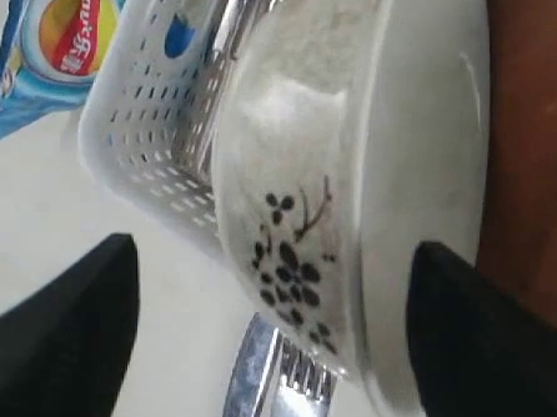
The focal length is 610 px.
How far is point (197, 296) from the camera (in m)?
0.30
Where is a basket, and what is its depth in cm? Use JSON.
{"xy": [141, 95], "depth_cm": 23.1}
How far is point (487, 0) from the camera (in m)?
0.19
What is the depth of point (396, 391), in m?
0.14
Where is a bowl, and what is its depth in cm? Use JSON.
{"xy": [350, 146], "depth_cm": 11.3}
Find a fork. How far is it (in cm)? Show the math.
Location: (302, 401)
Edge pixels: (276, 394), (329, 404)
Size in pixels = √((329 - 276)² + (404 - 394)²) = 54 px
Actual size ≈ 2.5 cm
Distance from the camera = focal length · actual size / size in pixels = 610 · 2.5 / 54 = 28.2 cm
